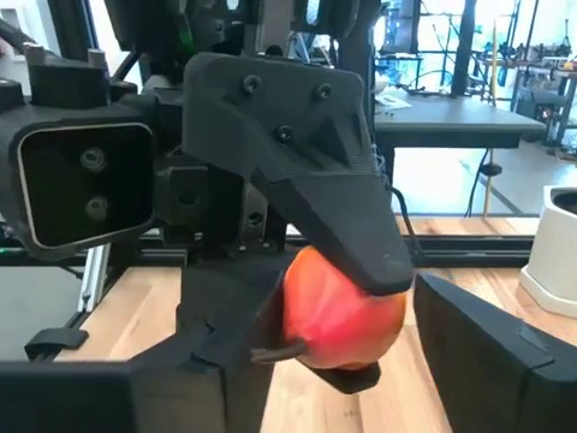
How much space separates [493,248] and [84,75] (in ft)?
2.09

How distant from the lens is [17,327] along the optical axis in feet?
1.71

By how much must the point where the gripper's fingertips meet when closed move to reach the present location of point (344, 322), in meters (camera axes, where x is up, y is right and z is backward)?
(-0.004, -0.007, 0.023)

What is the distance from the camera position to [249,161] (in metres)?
0.11

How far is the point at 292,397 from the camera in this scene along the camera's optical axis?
387mm

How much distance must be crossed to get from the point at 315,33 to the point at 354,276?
3.83 inches

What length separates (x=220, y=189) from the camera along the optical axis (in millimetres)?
150

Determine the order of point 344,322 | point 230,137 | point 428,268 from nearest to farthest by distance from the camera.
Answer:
1. point 344,322
2. point 230,137
3. point 428,268

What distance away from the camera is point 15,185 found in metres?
0.12

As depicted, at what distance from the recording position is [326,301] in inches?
3.42

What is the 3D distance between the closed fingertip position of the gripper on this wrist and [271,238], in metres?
0.06

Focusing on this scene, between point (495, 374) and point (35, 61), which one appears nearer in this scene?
point (495, 374)

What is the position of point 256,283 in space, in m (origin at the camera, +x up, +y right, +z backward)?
(-0.016, -0.007, -0.095)

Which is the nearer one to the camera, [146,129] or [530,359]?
[530,359]

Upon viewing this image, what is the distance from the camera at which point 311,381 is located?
1.325 ft

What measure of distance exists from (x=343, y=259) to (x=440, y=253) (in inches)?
22.08

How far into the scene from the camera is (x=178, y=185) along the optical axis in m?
0.14

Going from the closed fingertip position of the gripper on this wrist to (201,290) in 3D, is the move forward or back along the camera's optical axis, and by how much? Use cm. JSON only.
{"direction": "forward", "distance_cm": 3.7}

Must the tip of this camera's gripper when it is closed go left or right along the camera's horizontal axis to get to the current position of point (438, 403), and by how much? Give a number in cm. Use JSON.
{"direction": "right", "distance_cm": 12.8}

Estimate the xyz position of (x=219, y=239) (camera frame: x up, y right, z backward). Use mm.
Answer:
(-9, -27, -158)

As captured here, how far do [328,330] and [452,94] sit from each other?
139.9 cm

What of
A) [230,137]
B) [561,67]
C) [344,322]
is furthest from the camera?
[561,67]

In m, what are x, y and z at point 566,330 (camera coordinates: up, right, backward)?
(-0.141, 0.345, -0.451)

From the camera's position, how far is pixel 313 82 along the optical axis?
0.12 metres

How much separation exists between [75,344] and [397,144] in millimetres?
751

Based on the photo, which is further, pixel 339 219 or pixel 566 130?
pixel 566 130

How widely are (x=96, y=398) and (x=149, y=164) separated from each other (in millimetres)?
125
